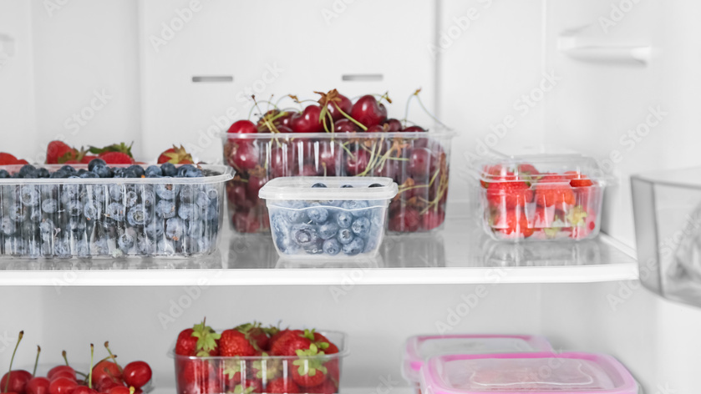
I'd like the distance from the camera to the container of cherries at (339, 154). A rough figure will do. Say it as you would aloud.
nine hundred eighty-one millimetres
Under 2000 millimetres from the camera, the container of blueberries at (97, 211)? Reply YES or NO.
YES
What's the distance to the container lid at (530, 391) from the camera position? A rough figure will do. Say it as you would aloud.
nine hundred twenty-one millimetres
